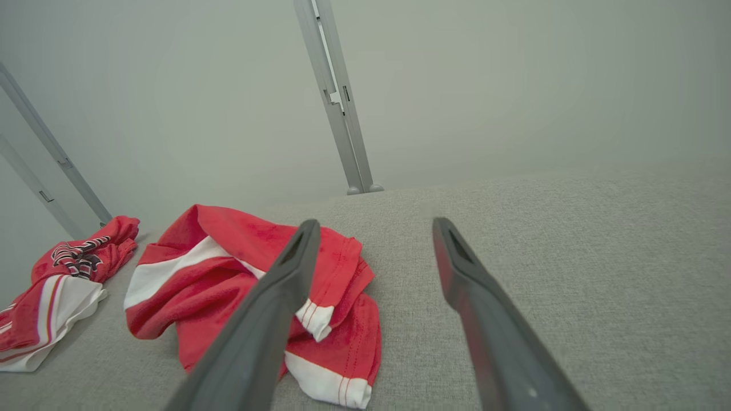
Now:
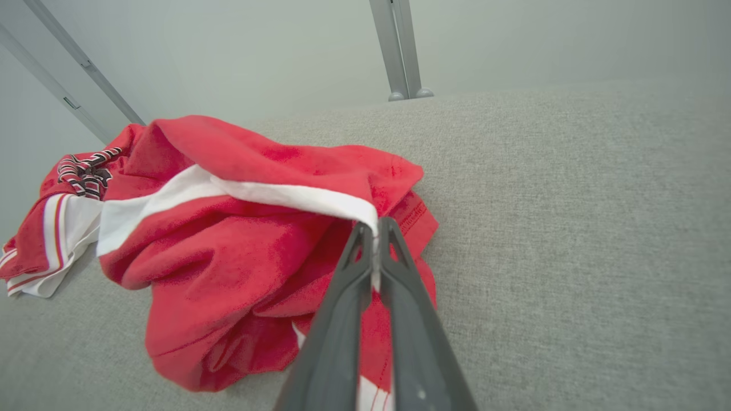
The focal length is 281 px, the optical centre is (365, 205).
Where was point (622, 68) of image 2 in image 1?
[516, 167]
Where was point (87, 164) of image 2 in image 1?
[79, 250]
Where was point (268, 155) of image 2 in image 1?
[266, 232]
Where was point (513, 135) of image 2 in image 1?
[430, 216]
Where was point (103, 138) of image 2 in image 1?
[72, 232]
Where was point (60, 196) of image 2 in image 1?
[59, 277]
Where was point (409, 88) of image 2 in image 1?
[363, 184]
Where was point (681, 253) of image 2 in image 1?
[522, 278]
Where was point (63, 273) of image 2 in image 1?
[49, 348]
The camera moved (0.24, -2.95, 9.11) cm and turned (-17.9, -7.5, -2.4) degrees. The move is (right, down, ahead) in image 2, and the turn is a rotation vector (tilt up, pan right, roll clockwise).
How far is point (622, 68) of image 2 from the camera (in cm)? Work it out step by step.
In image 1: (516, 167)
Lens distortion: too large to triangulate
Depth by eye ≈ 47.8 cm
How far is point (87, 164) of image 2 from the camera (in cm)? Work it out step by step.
In image 1: (79, 250)
Lens distortion: too large to triangulate
Depth by eye ≈ 35.9 cm
